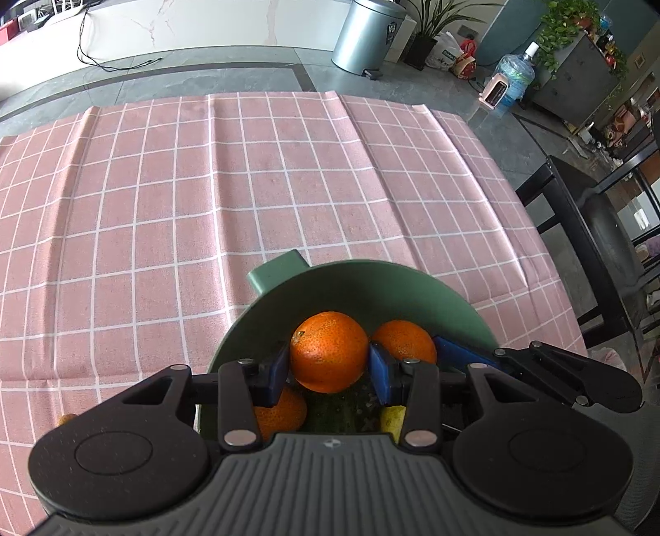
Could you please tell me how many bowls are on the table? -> One bowl
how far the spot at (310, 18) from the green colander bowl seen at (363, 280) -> 1.529 metres.
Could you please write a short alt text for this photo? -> A robot gripper reaches into a bowl of fruit on a table covered with a checked cloth.
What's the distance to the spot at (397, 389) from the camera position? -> 0.098 metres.
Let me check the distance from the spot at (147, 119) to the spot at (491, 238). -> 0.453 metres.
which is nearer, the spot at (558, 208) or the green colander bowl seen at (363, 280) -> The green colander bowl seen at (363, 280).
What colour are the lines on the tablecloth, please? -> White
